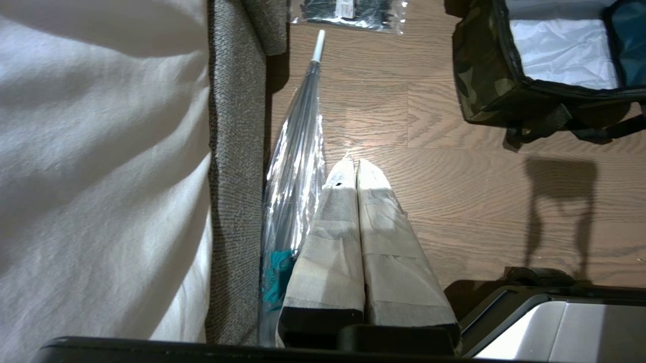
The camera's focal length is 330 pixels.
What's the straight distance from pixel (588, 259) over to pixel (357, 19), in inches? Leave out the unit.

25.4

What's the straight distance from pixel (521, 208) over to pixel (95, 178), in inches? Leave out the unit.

26.6

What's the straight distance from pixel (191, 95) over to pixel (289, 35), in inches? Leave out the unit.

18.0

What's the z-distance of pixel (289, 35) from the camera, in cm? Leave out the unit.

65.3

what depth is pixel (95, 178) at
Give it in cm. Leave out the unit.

16.2

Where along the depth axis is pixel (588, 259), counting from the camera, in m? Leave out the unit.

0.603

